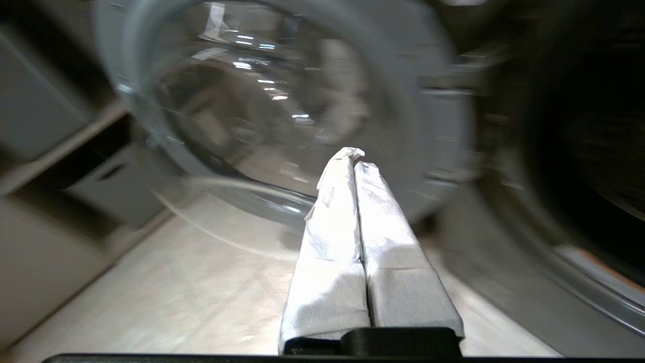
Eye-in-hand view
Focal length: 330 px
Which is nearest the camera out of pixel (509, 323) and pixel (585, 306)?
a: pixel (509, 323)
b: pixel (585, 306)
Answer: b
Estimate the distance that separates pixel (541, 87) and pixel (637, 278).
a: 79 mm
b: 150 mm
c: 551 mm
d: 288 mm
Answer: d
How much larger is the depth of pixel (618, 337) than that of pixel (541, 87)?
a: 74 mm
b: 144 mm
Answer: b
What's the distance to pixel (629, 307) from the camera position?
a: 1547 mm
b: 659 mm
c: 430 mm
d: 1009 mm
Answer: c
